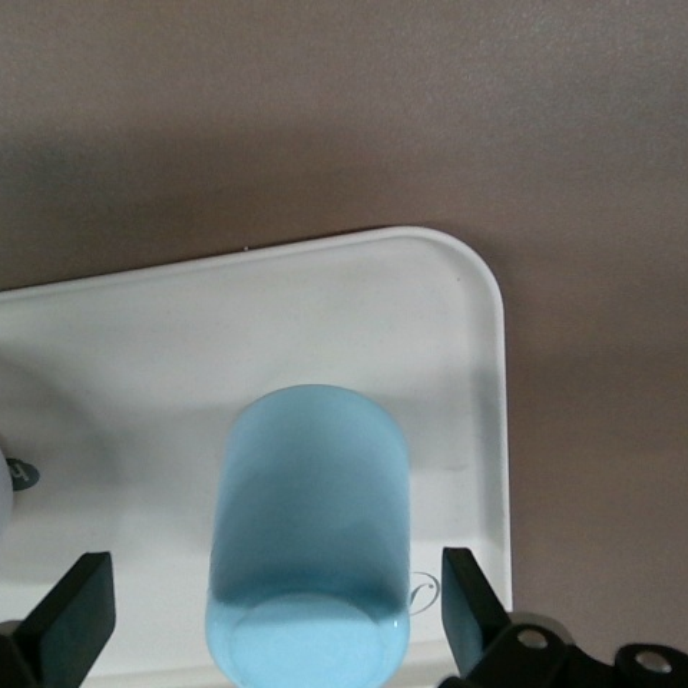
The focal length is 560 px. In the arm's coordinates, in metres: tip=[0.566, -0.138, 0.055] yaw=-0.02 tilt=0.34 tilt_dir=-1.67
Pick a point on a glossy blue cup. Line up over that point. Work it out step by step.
Glossy blue cup: at (308, 576)
Where the gripper would land: (280, 560)
Offset right in the image: about 0.010 m
Offset up in the image: about 0.019 m, after correcting for the viewing angle (in raw pixels, the point is below the landing spot)
Image right, in the arm's axes = (cos(yaw), sin(yaw)) = (cos(-0.02), sin(-0.02)) = (1.000, -0.020)
Image up, in the arm's axes = (-sin(yaw), cos(yaw)) = (0.020, 1.000)
Move = offset right * image right + offset up * image up = 0.010 * (1.000, -0.020) + 0.019 * (0.020, 1.000) = (0.010, 0.019) m
New position = tip + move = (0.566, -0.138) + (0.010, 0.019) = (0.576, -0.119) m
Distance to move = sqrt(0.010^2 + 0.019^2) = 0.021 m
Lined up before moving (within 0.02 m)? 0.021 >= 0.02, so no
